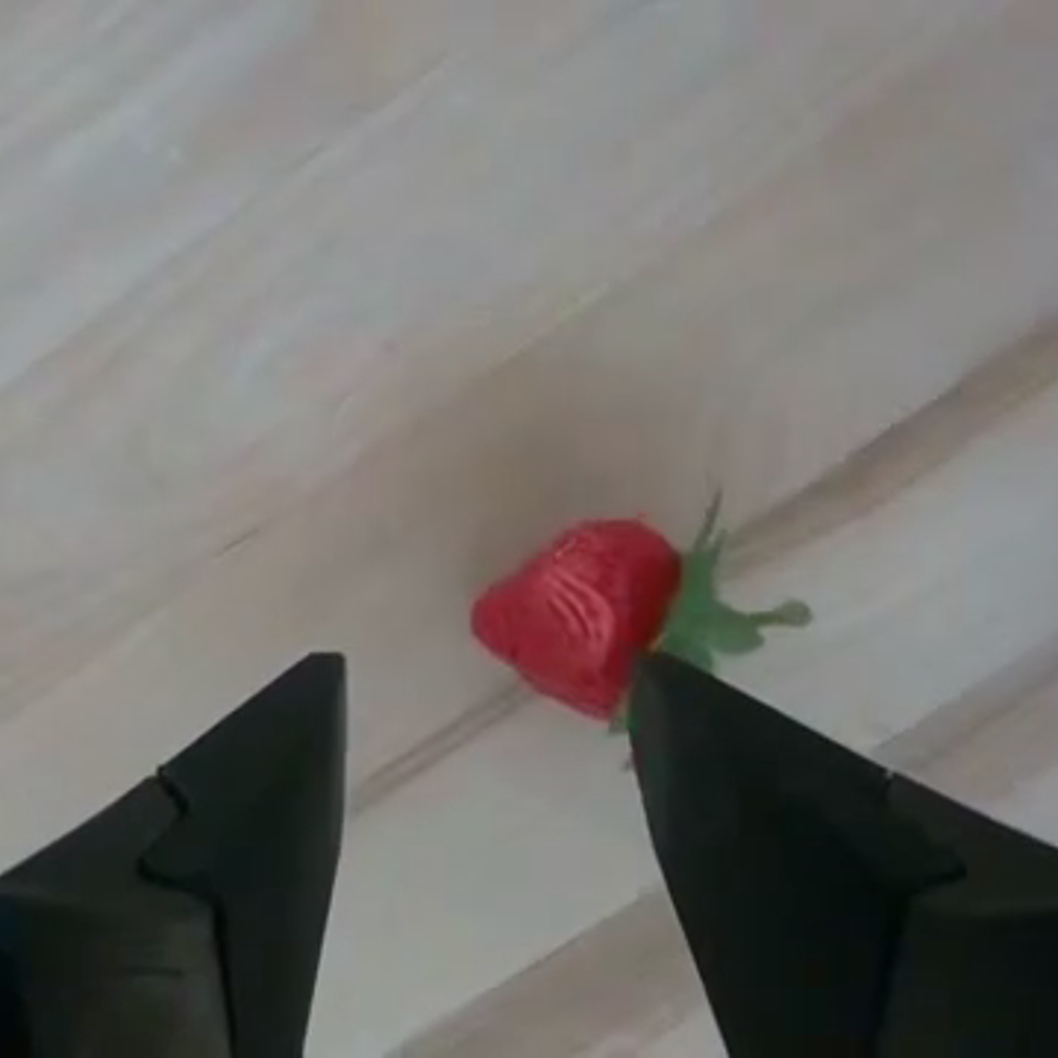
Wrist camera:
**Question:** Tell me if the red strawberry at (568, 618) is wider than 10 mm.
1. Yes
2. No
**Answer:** 1

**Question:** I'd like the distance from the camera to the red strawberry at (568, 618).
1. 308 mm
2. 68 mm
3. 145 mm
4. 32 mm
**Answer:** 3

